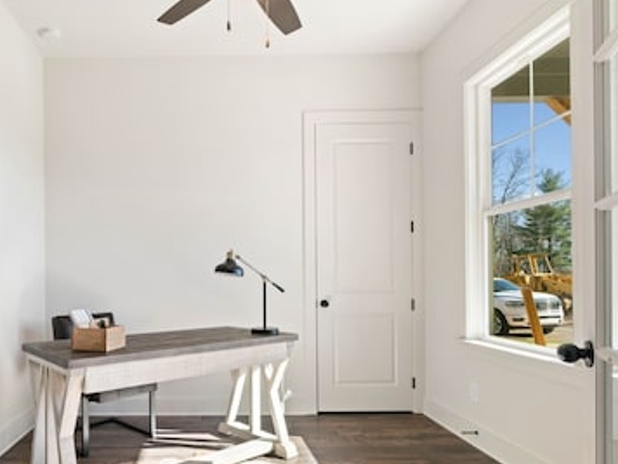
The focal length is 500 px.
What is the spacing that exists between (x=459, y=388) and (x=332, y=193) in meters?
1.67

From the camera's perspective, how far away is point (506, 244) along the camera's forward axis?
3321 millimetres

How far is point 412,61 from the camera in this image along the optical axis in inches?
167

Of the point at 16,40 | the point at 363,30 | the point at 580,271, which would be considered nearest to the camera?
the point at 580,271

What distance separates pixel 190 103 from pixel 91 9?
99 centimetres

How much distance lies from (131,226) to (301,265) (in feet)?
4.48

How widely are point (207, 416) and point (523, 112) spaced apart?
114 inches

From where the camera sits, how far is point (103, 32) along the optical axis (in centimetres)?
344

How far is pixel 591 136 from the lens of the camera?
139 cm

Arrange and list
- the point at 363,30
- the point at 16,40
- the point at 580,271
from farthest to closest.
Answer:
the point at 363,30 → the point at 16,40 → the point at 580,271

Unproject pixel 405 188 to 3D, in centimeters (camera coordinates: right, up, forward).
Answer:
(71, 32, 416)

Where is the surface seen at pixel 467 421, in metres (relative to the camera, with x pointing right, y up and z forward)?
(1.01, -1.25, 3.43)

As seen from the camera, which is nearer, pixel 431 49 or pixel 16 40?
pixel 16 40

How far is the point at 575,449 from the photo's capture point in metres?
2.50

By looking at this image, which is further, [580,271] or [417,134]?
[417,134]

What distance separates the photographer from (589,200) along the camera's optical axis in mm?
1403

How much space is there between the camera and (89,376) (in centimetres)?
187

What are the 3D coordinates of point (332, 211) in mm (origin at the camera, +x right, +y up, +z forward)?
(153, 151, 4059)

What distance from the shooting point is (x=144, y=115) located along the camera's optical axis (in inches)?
151

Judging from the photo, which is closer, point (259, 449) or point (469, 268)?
point (259, 449)

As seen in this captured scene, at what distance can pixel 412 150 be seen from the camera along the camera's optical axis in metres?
4.18

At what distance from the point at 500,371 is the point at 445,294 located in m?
0.77

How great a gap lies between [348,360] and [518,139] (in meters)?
1.91
